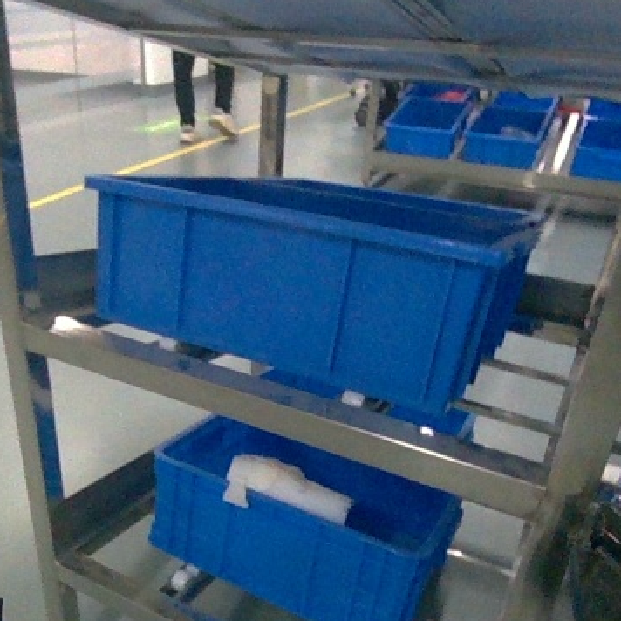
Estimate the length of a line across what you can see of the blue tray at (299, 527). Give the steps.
True size ≈ 41.4 cm
Edges: (156, 471), (428, 578)
Size in pixels = sqrt((428 - 156)^2 + (578 - 471)^2) = 292 px
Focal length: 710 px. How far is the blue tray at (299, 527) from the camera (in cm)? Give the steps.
Distance = focal length * true size / size in pixels = 710 * 41.4 / 292 = 100.7 cm
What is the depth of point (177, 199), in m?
0.770
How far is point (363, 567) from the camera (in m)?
0.925
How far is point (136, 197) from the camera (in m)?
0.800
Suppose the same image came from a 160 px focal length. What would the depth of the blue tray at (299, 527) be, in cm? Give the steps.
Distance = focal length * true size / size in pixels = 160 * 41.4 / 292 = 22.7 cm
